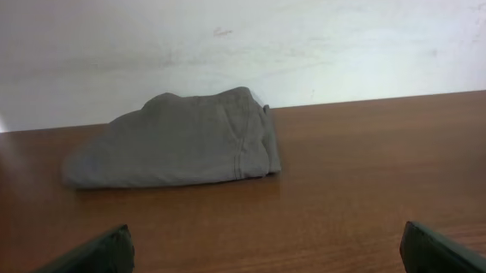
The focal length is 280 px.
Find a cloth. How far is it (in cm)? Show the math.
Location: (193, 139)
Opposite edges: (82, 146), (273, 131)
Span in pixels = √((273 - 82)² + (146 - 131)²) = 192 px
Physical span ≈ 31.2 cm
Distance from the camera = focal length × physical span / span in pixels = 280 × 31.2 / 192 = 45.5 cm
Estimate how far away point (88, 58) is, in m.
0.556
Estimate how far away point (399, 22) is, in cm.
57.1
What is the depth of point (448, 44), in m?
0.599
